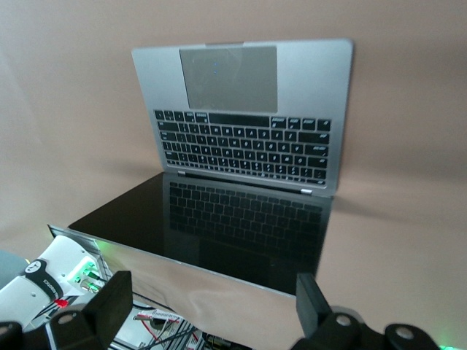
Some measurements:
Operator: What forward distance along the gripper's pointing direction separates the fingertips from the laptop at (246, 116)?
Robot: Something like 24.5 cm.
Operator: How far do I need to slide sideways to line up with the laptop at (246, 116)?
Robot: 2.9 cm right, roughly.
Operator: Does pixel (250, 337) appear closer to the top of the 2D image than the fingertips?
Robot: No.
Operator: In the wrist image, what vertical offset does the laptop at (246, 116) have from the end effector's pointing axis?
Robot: Approximately 11.6 cm up.
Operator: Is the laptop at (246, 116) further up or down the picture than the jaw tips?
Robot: In the picture, the laptop at (246, 116) appears further up.
